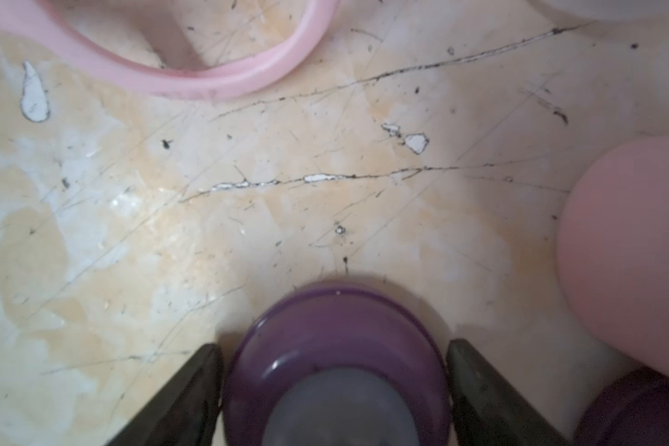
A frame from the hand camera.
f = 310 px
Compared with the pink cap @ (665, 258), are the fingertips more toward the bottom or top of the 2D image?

The fingertips are nearer the bottom of the 2D image than the pink cap @ (665, 258).

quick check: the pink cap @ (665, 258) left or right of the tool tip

Right, I think.

